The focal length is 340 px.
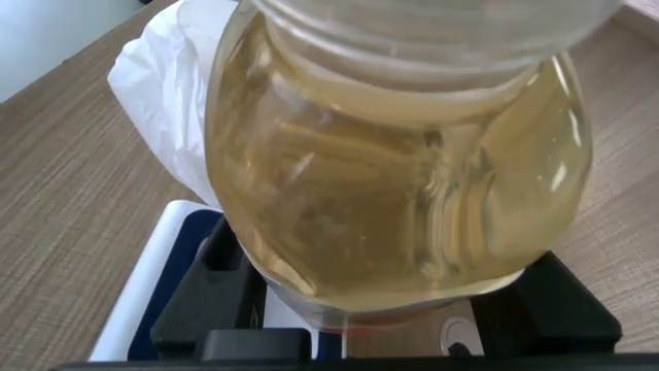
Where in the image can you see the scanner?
[191, 273]

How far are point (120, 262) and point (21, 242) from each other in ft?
0.147

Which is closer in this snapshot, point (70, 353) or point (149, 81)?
point (70, 353)

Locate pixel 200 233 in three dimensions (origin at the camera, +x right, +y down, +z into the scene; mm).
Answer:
(-60, 23, 158)

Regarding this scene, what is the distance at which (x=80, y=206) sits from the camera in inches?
7.44

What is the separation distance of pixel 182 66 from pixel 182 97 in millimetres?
20

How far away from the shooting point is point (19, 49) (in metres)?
1.045

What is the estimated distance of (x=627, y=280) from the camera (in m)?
0.236

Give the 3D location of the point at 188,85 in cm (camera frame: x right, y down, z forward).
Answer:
(-8.6, -6.1, 20.8)

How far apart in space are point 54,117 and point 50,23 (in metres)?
1.347

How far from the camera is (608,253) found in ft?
0.836

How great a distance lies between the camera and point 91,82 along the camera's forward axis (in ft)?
0.802

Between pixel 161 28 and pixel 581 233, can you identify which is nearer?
pixel 161 28

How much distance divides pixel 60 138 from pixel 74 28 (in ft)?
4.497

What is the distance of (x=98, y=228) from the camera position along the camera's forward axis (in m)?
0.187

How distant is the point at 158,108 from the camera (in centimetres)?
23.2

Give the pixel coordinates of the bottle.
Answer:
(401, 164)

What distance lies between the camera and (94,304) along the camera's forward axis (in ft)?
0.537

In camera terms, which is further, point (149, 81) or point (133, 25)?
point (133, 25)
